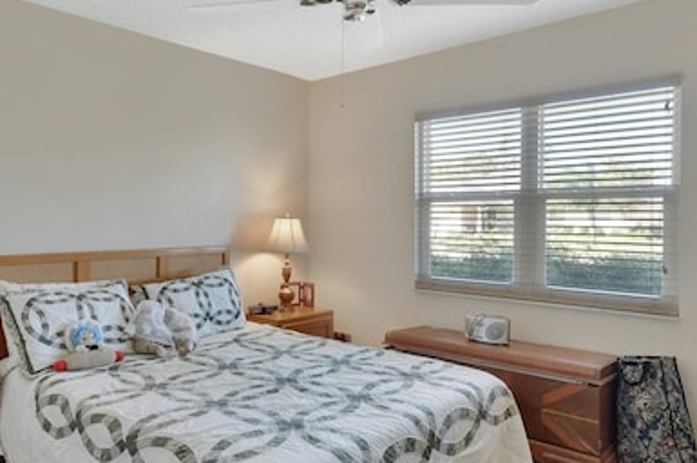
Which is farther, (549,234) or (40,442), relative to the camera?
(549,234)

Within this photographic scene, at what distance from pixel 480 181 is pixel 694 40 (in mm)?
1356

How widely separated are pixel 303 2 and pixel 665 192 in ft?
7.21

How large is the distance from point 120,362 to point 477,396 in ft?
5.46

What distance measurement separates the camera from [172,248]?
356 centimetres

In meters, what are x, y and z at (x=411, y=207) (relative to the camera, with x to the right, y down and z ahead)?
(0.45, -0.18, 3.99)

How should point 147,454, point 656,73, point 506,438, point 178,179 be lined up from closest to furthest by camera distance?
point 147,454 → point 506,438 → point 656,73 → point 178,179

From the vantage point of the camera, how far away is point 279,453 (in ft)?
5.19

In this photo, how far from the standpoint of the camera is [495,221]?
3.63 metres

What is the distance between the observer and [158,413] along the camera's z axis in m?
1.88

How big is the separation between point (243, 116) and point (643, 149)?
2.65 meters

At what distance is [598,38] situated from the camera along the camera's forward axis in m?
3.18

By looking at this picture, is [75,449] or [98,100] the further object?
[98,100]

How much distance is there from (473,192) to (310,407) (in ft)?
7.19

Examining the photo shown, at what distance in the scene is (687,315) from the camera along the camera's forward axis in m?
2.95

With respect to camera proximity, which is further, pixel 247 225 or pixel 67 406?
pixel 247 225

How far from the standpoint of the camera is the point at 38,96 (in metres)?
2.89

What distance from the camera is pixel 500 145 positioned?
11.8 feet

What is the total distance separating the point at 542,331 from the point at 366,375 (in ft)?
4.82

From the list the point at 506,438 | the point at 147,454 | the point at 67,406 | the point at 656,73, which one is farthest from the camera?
the point at 656,73

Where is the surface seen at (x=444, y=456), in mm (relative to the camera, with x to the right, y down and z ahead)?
(351, 842, 2031)

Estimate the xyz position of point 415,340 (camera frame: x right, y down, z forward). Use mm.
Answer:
(416, 698, 3449)

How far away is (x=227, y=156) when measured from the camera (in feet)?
12.9
